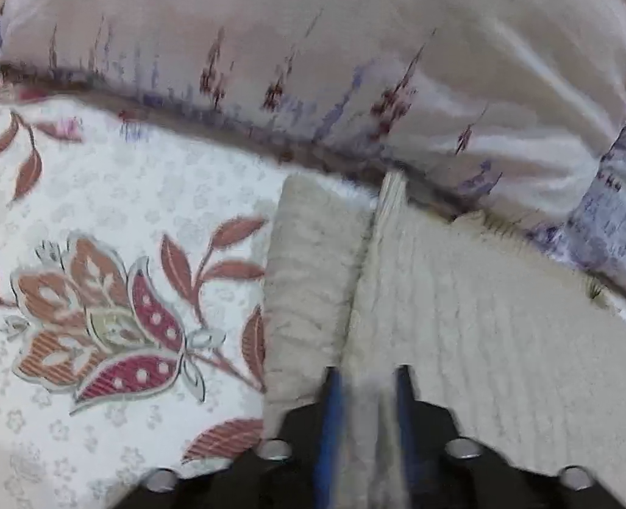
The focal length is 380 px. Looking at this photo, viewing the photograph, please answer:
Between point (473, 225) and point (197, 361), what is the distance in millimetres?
217

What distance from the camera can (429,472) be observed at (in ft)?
0.229

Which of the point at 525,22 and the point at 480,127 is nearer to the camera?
the point at 525,22

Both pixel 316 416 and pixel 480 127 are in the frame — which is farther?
pixel 480 127

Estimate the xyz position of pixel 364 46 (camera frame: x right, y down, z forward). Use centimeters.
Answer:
(2.3, -11.1, 17.8)

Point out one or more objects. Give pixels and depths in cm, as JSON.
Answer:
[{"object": "beige knit garment", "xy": [492, 328], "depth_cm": 19.3}, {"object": "floral bedspread", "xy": [66, 194], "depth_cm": 15.5}]

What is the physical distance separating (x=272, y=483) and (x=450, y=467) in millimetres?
39

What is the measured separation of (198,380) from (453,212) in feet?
0.719

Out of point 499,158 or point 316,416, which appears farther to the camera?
point 499,158

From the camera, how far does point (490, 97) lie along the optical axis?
20.1 centimetres

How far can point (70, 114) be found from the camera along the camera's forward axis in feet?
0.614

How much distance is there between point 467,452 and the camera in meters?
0.069

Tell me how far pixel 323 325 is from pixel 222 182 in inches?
4.08

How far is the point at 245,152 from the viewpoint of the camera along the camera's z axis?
0.746 feet

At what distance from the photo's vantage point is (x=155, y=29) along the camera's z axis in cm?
16.6

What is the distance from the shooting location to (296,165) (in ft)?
0.775

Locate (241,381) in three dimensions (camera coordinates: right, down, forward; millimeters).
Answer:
(-28, 48, 136)

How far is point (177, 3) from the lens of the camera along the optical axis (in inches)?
6.17
